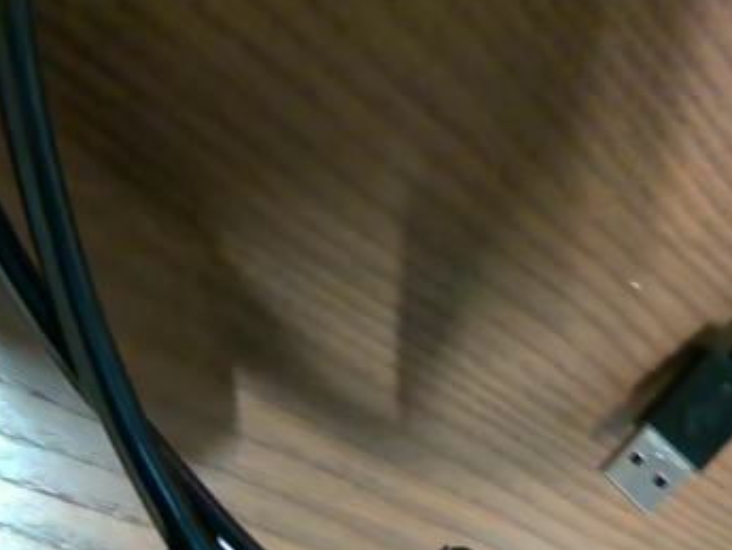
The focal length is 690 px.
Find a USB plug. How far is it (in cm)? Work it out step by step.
Position in the image: (705, 406)
Endpoints: (657, 399), (714, 456)
Span in the image = √((714 - 657)² + (456 - 399)²) = 81 px
Real span ≈ 1.6 cm
Distance from the camera = focal length × real span / span in the image = 690 × 1.6 / 81 = 13.6 cm
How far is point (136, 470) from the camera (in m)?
0.083
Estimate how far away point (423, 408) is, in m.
0.119
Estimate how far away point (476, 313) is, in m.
0.113
